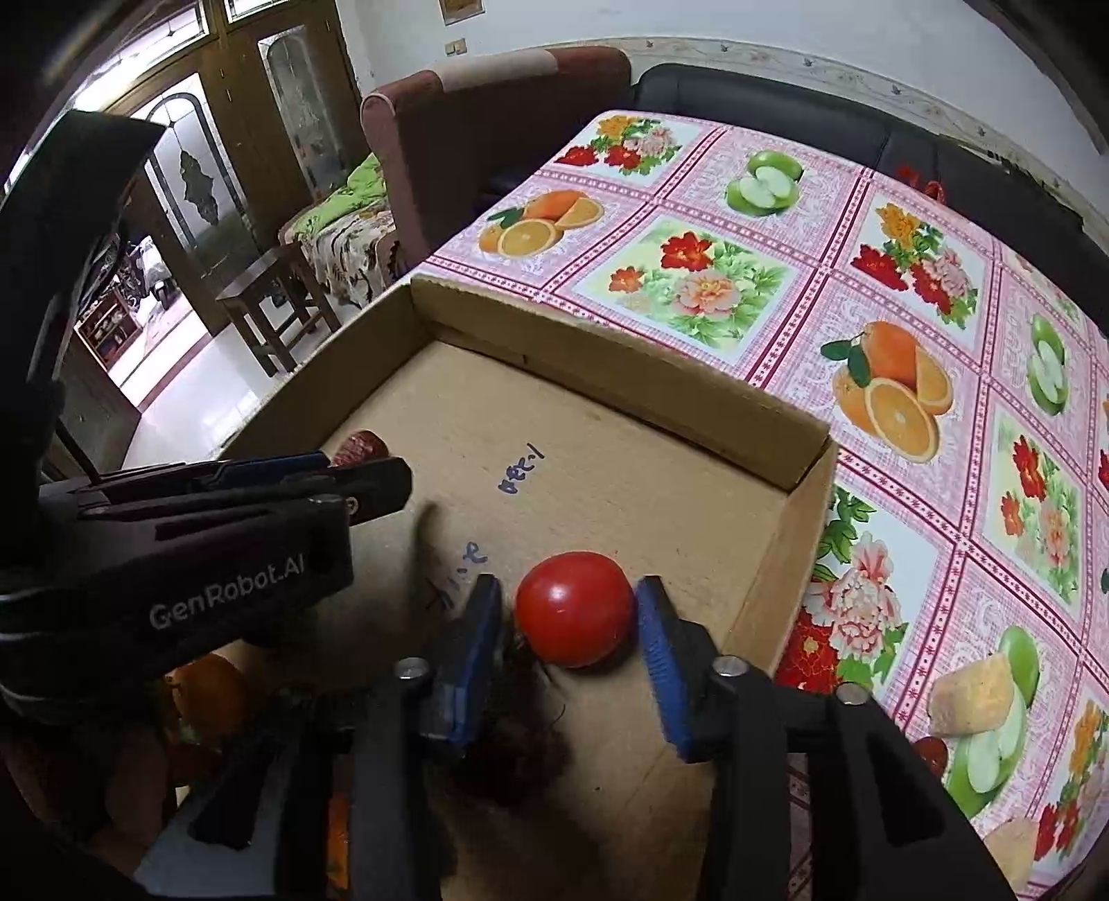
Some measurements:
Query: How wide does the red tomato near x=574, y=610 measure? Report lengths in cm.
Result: 3.1 cm
